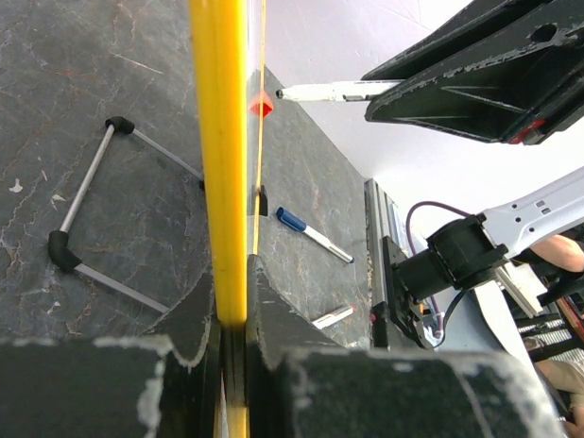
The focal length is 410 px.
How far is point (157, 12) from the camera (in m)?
0.53
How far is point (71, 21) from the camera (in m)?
0.37
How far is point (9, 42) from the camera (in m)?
0.30
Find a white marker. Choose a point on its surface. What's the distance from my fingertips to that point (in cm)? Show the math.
Where the fingertips would meet: pixel (235, 264), depth ≈ 14.9 cm
White marker: pixel (347, 91), depth ≈ 20.4 cm
Ahead = object depth - fingertip depth = 20.4 - 14.9 = 5.5 cm
Right of the fingertips ≈ 5.5 cm
Down from the fingertips ≈ -8.0 cm
Distance = √(ahead² + right² + down²) = √(5.5² + 5.5² + (-8.0)²) = 11.2 cm
